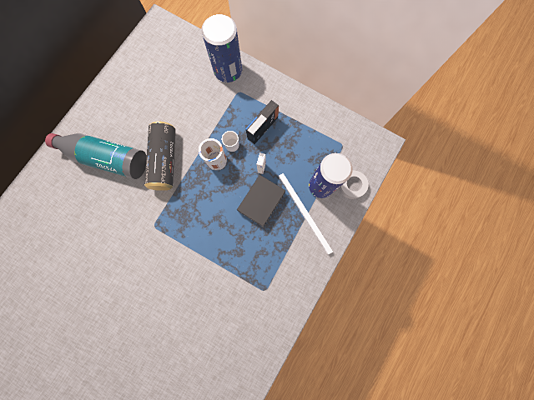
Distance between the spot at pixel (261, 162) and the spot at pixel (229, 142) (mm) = 114
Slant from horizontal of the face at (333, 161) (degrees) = 0
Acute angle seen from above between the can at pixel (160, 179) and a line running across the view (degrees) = 89
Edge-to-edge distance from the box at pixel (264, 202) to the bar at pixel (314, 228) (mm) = 6
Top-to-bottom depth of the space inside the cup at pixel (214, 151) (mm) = 62
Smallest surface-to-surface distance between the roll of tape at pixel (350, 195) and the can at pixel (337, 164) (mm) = 11
